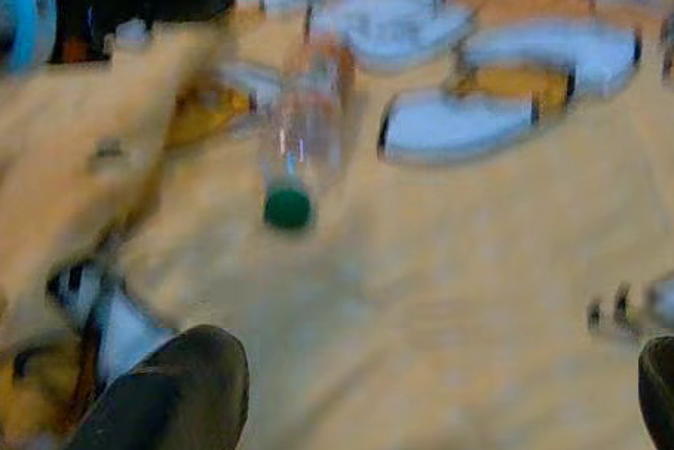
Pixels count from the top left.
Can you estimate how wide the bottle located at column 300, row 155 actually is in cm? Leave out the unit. 5.2
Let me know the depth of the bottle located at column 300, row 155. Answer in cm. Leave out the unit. 40.2
